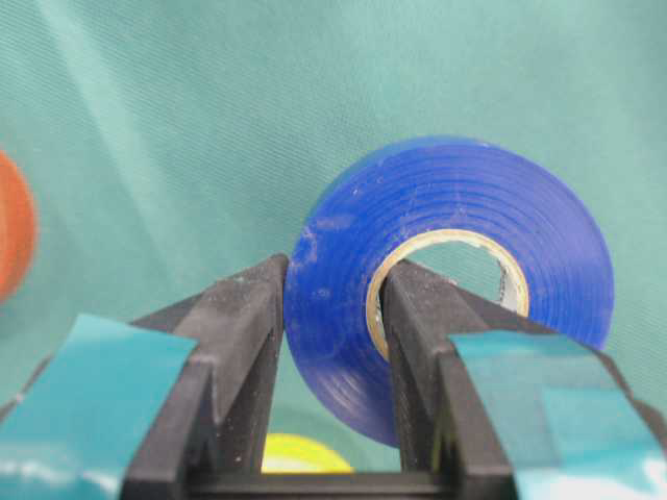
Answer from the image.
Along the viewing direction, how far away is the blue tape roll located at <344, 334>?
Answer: 14 cm, roughly.
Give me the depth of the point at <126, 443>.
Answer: 7 cm, roughly.
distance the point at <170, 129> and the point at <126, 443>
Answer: About 18 cm.
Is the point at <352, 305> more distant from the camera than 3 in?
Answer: Yes
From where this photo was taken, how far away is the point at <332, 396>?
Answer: 14 cm, roughly.
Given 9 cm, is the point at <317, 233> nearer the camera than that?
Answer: No
